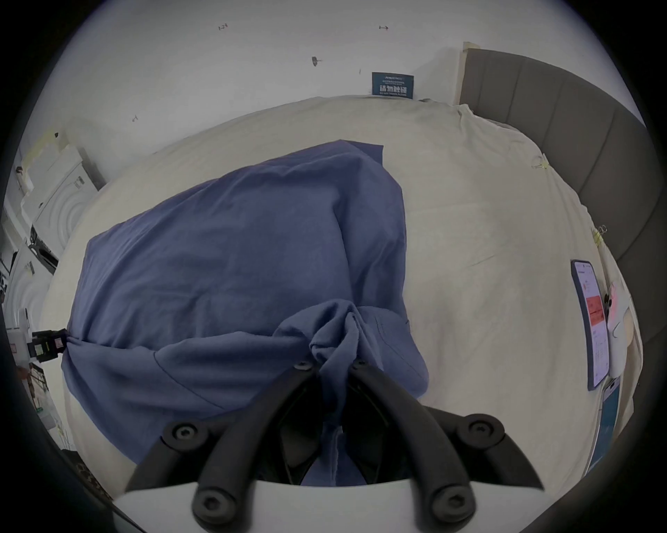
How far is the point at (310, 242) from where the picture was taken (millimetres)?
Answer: 152mm
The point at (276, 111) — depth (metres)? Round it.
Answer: 0.52m
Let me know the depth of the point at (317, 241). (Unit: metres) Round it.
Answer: 0.15m
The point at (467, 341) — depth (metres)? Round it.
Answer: 0.11m
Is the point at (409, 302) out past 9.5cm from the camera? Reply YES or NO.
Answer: YES
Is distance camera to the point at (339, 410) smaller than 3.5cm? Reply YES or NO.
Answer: NO
